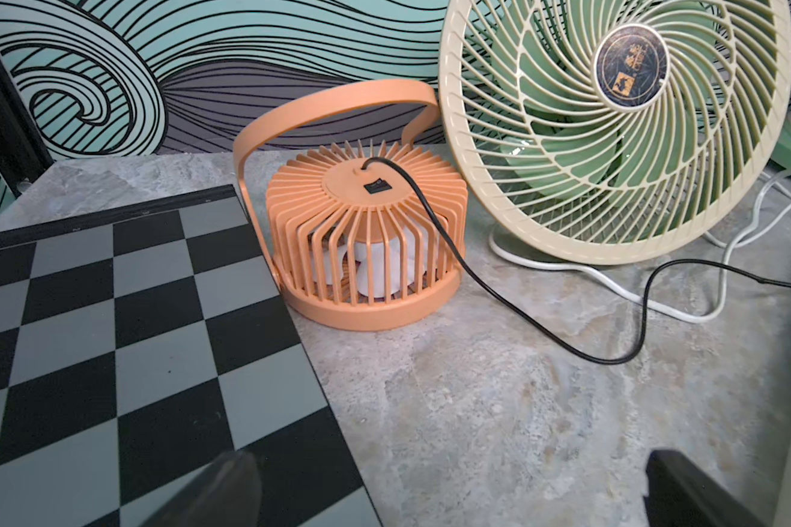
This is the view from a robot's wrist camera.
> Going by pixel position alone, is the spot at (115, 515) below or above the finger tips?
below
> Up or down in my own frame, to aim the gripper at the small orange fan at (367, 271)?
down
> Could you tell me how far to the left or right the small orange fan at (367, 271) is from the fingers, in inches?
1.8in to the left
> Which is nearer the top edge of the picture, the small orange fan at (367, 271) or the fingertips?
the small orange fan at (367, 271)
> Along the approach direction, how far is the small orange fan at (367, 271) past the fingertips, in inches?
5.0in
